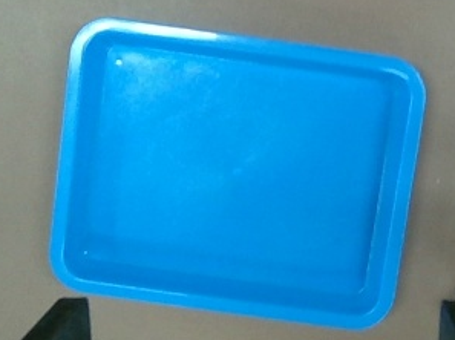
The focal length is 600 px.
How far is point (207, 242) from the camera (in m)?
0.59
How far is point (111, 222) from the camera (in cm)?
58.9
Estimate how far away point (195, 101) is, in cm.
58.1
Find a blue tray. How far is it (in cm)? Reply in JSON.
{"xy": [238, 170], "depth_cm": 58.7}
